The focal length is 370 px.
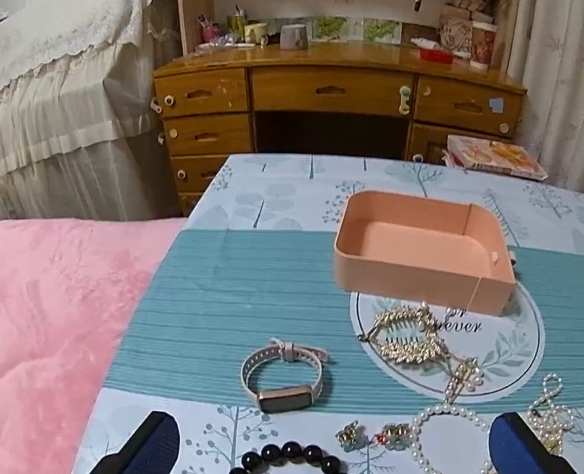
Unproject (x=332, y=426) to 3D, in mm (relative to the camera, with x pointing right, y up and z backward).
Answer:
(30, -144, -255)

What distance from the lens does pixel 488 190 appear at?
20.63 inches

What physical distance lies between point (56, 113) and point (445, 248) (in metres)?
1.383

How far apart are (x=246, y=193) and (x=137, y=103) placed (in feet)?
3.115

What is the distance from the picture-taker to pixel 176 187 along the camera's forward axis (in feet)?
4.614

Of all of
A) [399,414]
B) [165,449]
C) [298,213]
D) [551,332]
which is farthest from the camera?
[298,213]

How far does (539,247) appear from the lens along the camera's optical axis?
0.414 m

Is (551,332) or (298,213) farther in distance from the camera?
(298,213)

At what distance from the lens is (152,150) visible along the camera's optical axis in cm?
134.4

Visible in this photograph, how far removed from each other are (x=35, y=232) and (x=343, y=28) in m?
1.359

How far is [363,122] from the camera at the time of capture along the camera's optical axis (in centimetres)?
125.2

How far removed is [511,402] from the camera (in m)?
0.251

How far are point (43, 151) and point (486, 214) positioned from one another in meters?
1.515

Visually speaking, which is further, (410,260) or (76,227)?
(76,227)

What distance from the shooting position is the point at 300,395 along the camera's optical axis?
259 mm

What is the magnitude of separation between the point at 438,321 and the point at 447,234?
5.70 inches

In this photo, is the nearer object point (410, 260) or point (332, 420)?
point (332, 420)

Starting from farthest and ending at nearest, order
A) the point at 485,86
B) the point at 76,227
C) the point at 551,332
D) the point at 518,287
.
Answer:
the point at 485,86 > the point at 76,227 > the point at 518,287 > the point at 551,332

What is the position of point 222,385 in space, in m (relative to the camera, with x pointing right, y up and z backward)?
(-0.061, -0.123, -0.291)

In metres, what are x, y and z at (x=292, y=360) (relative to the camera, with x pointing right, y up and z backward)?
(-0.001, -0.104, -0.302)

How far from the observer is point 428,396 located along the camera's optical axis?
26.7cm

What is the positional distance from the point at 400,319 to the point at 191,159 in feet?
3.752

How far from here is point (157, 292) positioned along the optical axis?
388 millimetres
